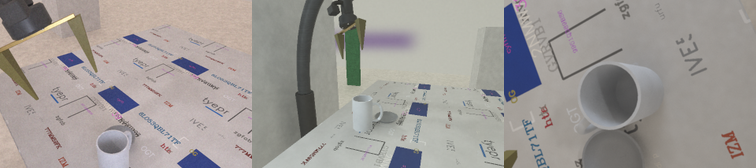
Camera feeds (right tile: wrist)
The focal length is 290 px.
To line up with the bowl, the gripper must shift left.
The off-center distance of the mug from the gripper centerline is 0.8 centimetres to the left.
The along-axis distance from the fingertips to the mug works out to 25.6 centimetres.
